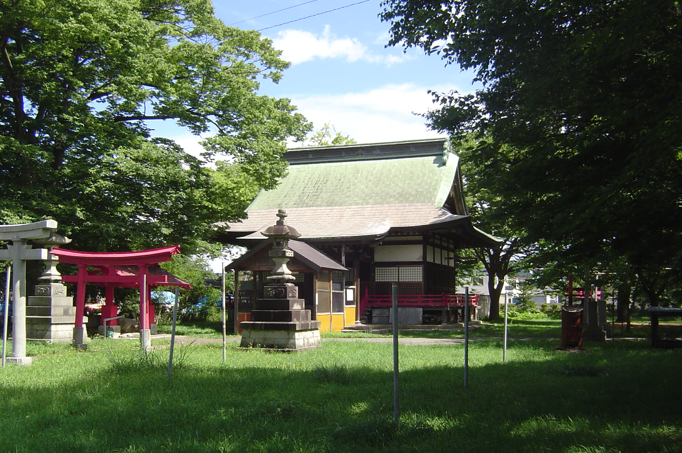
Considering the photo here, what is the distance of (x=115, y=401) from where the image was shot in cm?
653

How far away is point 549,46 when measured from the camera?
8.39m

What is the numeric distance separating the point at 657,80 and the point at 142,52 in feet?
49.3

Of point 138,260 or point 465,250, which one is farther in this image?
point 465,250

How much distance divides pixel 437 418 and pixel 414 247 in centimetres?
1826

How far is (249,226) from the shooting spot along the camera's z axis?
25.8 meters

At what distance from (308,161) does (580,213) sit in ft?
80.3

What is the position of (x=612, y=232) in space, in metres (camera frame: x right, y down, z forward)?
(3.58, 0.08, 7.43)

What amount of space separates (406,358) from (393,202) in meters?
14.3

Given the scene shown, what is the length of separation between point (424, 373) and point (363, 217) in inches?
606

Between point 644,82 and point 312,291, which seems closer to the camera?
point 644,82

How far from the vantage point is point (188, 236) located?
19.1m

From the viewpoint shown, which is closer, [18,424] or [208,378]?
[18,424]

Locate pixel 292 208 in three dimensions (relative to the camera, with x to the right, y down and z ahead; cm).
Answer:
(-229, -87, 2689)

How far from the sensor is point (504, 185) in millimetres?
8000

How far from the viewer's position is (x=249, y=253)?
20.1 m

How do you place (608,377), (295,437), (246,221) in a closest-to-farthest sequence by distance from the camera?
(295,437), (608,377), (246,221)

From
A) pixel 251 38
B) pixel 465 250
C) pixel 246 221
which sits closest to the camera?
pixel 251 38

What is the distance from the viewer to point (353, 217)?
81.0 ft

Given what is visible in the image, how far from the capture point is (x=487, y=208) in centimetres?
3052

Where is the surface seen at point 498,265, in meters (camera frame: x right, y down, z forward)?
(8.89, 2.19, 31.95)

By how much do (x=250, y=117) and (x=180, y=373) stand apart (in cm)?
1276

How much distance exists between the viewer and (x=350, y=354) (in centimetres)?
1227
